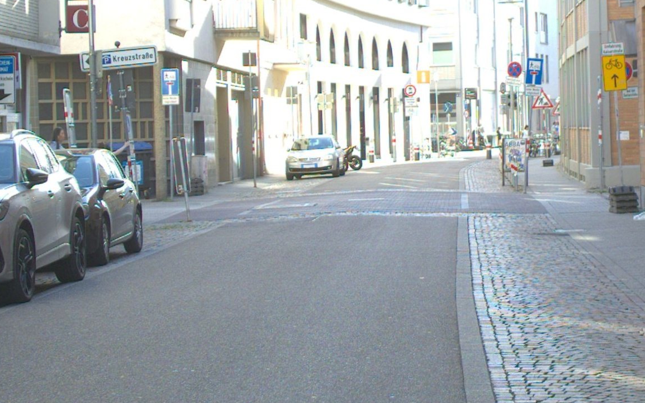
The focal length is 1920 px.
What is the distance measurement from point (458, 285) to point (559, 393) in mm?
7185

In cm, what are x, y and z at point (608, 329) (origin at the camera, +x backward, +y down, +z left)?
(-1431, 95, -214)

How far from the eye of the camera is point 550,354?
12.9m

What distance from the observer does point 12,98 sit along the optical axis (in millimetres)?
29814

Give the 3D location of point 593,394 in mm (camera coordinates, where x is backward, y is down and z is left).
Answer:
(-11098, 1112, -1568)

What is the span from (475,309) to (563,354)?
3195mm

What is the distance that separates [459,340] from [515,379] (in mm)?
2048

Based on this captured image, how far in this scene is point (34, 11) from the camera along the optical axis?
33094 millimetres

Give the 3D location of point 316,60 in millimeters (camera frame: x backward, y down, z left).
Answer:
(-71479, -5243, 215)

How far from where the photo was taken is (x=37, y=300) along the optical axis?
18.0m

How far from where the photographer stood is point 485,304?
1656 cm

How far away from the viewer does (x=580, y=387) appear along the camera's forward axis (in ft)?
37.1

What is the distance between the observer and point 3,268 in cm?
1755

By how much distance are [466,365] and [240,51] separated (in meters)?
45.3

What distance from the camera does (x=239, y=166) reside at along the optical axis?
195 feet

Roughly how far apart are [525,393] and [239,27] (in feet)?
147

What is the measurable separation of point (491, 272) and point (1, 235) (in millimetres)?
5371

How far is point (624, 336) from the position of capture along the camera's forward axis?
13813mm

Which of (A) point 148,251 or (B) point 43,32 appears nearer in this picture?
(A) point 148,251
